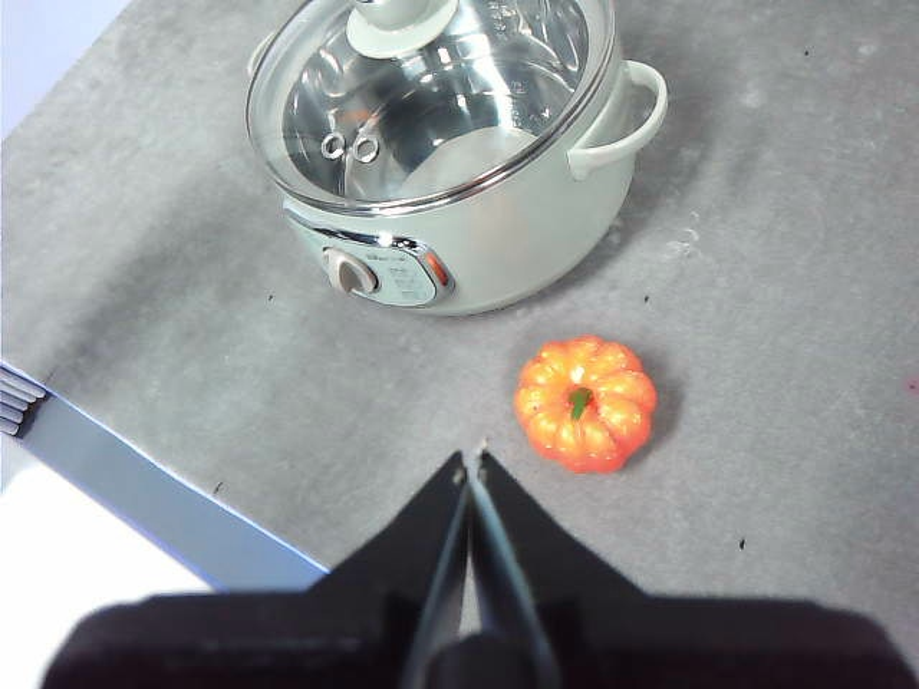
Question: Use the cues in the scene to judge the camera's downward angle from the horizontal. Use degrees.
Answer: 58 degrees

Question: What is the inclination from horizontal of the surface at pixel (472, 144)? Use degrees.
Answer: 4 degrees

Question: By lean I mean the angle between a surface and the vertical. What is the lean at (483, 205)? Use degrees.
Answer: 6 degrees

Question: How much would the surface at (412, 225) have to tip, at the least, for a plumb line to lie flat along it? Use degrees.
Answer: 6 degrees

